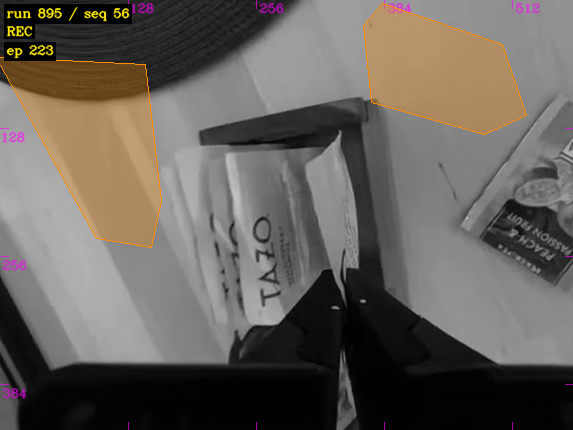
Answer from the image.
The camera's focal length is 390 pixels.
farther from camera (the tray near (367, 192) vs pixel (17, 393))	Pixel (17, 393)
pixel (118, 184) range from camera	0.25 m
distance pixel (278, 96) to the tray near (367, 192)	0.09 m
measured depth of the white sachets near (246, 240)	0.14 m
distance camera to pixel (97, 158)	0.25 m
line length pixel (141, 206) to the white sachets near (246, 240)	0.13 m
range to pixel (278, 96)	0.21 m
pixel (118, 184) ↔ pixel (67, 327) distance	0.12 m
